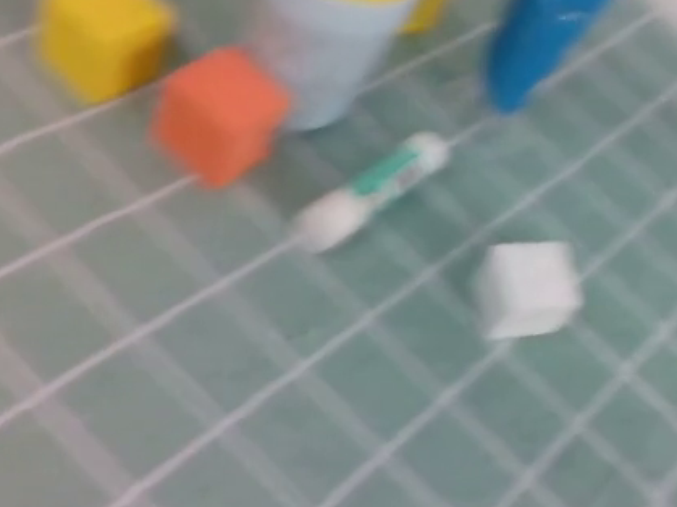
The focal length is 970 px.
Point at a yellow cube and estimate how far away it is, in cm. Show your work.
Pixel: (105, 29)
Endpoints: (41, 57), (167, 7)
Size in pixels = sqrt((167 - 41)**2 + (57 - 7)**2) = 136 px
Physical size ~ 5.9 cm
Depth = focal length * physical size / size in pixels = 970 * 5.9 / 136 = 42.1 cm
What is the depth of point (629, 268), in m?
0.506
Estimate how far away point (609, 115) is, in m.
0.567
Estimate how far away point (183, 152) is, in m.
0.418
